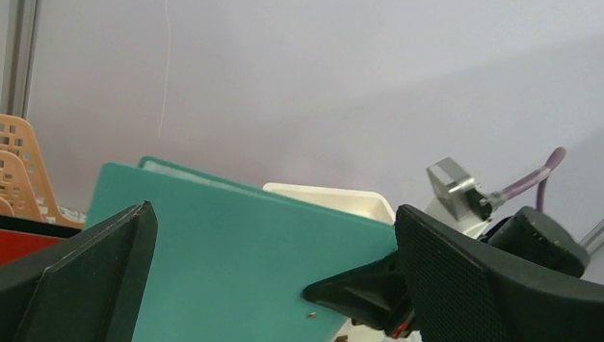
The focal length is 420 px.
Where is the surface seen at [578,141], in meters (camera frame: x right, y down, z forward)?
(0.538, -0.059, 0.829)

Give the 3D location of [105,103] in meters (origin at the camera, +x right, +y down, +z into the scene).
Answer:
(-0.337, -0.116, 0.686)

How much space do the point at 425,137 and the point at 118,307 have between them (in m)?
0.739

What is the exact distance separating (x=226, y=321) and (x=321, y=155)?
46.4 cm

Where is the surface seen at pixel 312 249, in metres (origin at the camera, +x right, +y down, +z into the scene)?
(0.008, 0.065, 0.346)

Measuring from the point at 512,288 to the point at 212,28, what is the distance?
637 mm

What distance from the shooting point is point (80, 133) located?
2.339 ft

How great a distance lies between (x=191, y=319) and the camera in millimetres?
356

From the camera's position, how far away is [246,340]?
0.382m

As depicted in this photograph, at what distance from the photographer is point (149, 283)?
1.067 ft

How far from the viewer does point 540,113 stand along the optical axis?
0.786 metres

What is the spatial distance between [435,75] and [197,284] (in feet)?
1.841

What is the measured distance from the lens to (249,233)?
1.059ft

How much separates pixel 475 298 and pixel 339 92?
65.2 cm

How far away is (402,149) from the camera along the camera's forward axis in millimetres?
800

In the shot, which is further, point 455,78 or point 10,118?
point 455,78

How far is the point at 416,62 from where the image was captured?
0.704 metres

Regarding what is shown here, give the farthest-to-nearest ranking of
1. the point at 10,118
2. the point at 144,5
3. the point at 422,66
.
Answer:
the point at 422,66, the point at 144,5, the point at 10,118

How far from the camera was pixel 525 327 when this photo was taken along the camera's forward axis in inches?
2.85

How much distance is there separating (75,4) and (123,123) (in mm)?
206

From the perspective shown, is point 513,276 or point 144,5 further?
point 144,5

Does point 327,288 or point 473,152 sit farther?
point 473,152

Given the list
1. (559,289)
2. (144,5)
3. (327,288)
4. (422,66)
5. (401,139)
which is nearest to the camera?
(559,289)
